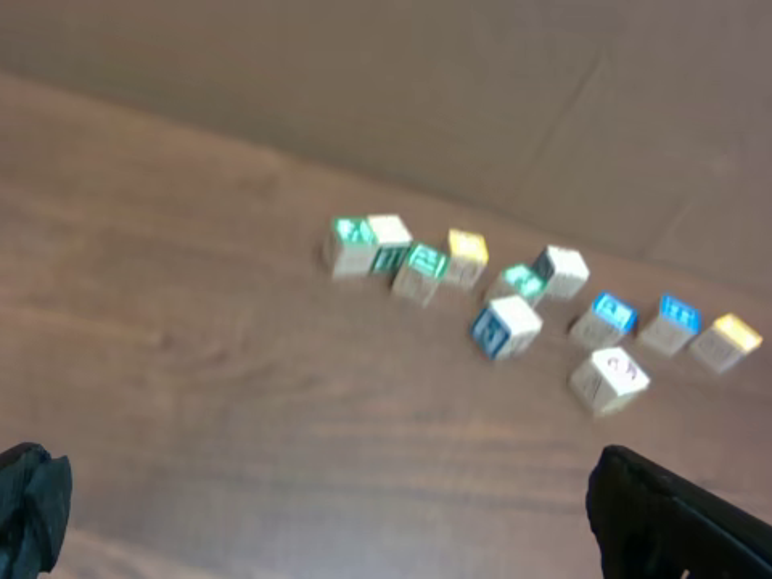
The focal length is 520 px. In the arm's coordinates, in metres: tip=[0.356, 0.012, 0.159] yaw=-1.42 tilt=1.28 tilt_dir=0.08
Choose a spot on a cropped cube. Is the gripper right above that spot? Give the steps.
Cropped cube: pixel (507, 327)
Where the gripper would land: below the image
Offset right in the image ≈ 0.172 m
Offset up in the image ≈ 0.197 m
Image right, in the arm's axes = (cos(yaw), sin(yaw)) = (cos(-1.42), sin(-1.42)) = (0.150, -0.989)
Image up, in the arm's axes = (-sin(yaw), cos(yaw)) = (0.989, 0.150)
Move = offset right × image right + offset up × image up = 0.172 × (0.150, -0.989) + 0.197 × (0.989, 0.150) = (0.221, -0.141) m
Goal = tip + move = (0.356, 0.012) + (0.221, -0.141) = (0.577, -0.129) m
Distance to move = √(0.221² + (-0.141)²) = 0.262 m
Lined up (within 0.02 m)? 0.262 ≥ 0.02, so no
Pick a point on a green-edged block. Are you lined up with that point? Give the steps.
Green-edged block: pixel (425, 258)
Where the gripper would land: below the image
Offset right in the image ≈ 0.120 m
Offset up in the image ≈ 0.254 m
Image right, in the arm's axes = (cos(yaw), sin(yaw)) = (cos(-1.42), sin(-1.42)) = (0.150, -0.989)
Image up, in the arm's axes = (-sin(yaw), cos(yaw)) = (0.989, 0.150)
Move = offset right × image right + offset up × image up = 0.120 × (0.150, -0.989) + 0.254 × (0.989, 0.150) = (0.269, -0.081) m
Goal = tip + move = (0.356, 0.012) + (0.269, -0.081) = (0.625, -0.069) m
Distance to move = √(0.269² + (-0.081)²) = 0.281 m
Lined up (within 0.02 m)? 0.281 ≥ 0.02, so no
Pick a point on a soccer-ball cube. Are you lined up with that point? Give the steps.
Soccer-ball cube: pixel (668, 332)
Where the gripper would land: below the image
Offset right in the image ≈ 0.328 m
Offset up in the image ≈ 0.233 m
Image right, in the arm's axes = (cos(yaw), sin(yaw)) = (cos(-1.42), sin(-1.42)) = (0.150, -0.989)
Image up, in the arm's axes = (-sin(yaw), cos(yaw)) = (0.989, 0.150)
Move = offset right × image right + offset up × image up = 0.328 × (0.150, -0.989) + 0.233 × (0.989, 0.150) = (0.280, -0.289) m
Goal = tip + move = (0.356, 0.012) + (0.280, -0.289) = (0.636, -0.277) m
Distance to move = √(0.280² + (-0.289)²) = 0.402 m
Lined up (within 0.02 m)? 0.402 ≥ 0.02, so no
